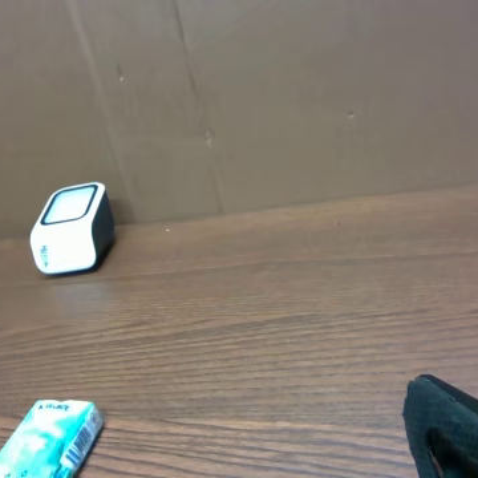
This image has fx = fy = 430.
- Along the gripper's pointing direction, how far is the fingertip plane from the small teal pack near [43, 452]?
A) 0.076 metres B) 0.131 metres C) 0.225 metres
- B)
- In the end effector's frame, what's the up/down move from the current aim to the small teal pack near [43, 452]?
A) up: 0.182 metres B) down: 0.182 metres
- B)
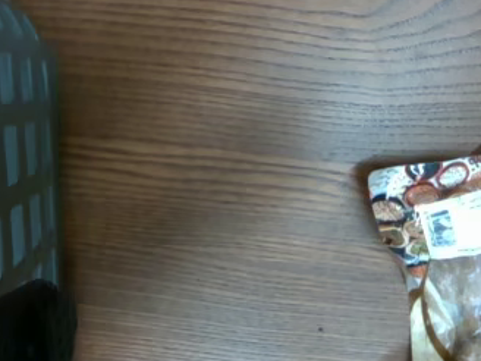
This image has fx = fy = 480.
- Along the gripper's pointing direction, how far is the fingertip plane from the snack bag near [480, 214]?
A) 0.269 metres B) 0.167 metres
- B)
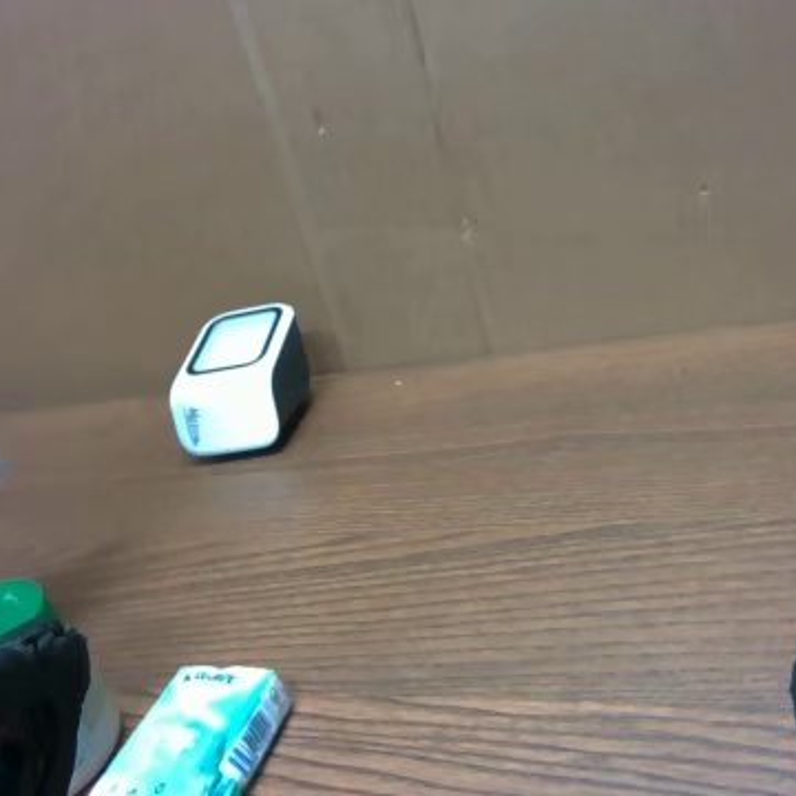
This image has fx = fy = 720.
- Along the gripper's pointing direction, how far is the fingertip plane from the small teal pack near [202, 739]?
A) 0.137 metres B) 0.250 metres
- A)
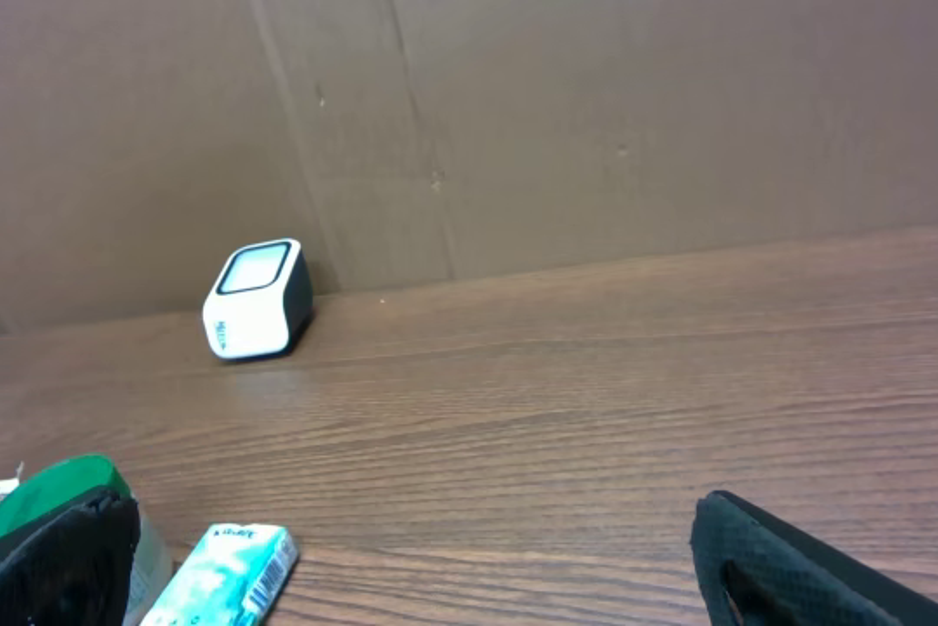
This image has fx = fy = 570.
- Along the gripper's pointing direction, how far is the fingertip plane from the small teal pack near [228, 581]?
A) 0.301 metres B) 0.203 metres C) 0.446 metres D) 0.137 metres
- D)
